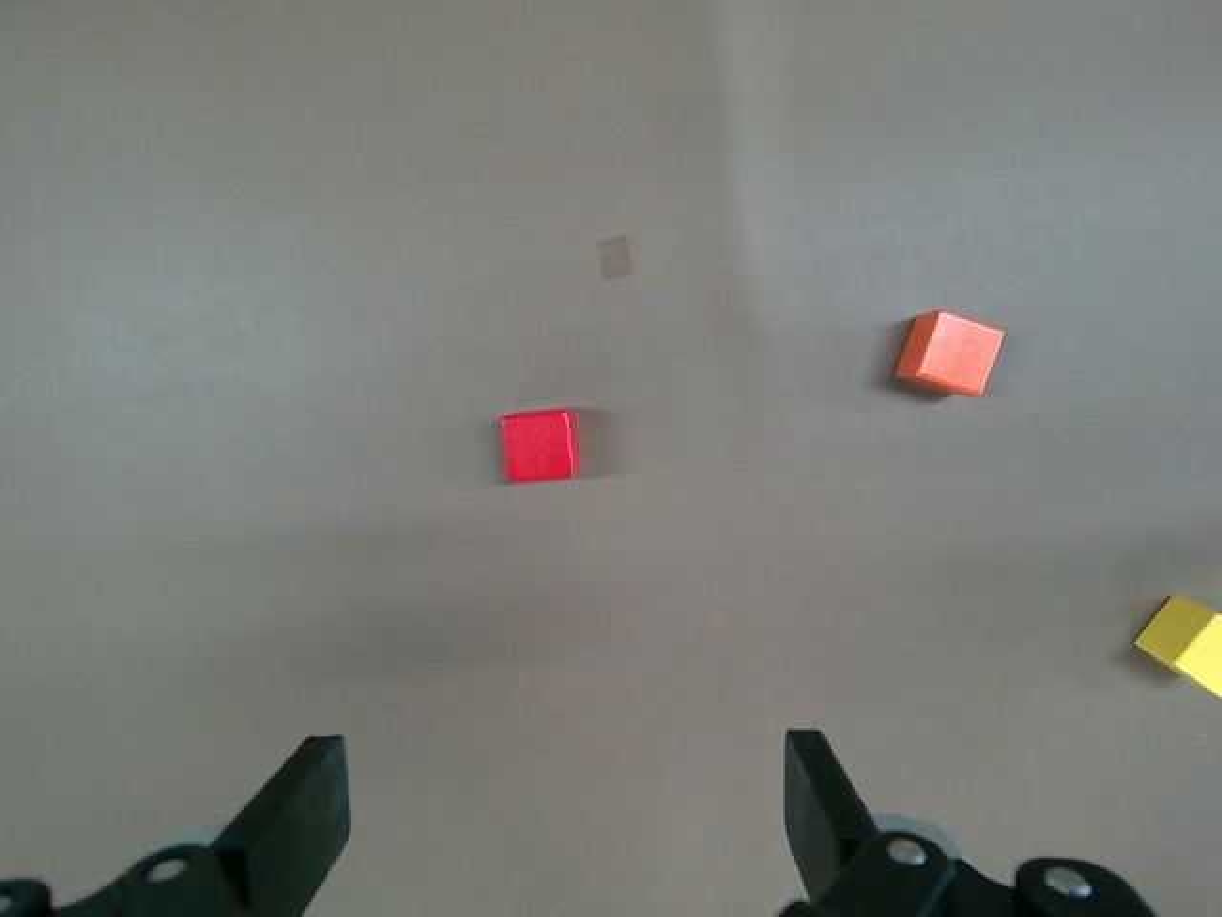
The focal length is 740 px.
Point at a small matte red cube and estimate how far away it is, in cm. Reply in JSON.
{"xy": [541, 438], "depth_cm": 54.3}
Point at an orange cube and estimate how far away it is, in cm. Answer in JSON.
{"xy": [948, 358], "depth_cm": 52.4}
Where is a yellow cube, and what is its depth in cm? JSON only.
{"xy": [1180, 635], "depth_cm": 55.4}
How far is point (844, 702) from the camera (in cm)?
60.4
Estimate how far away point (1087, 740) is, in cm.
60.0
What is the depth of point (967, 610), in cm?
59.1
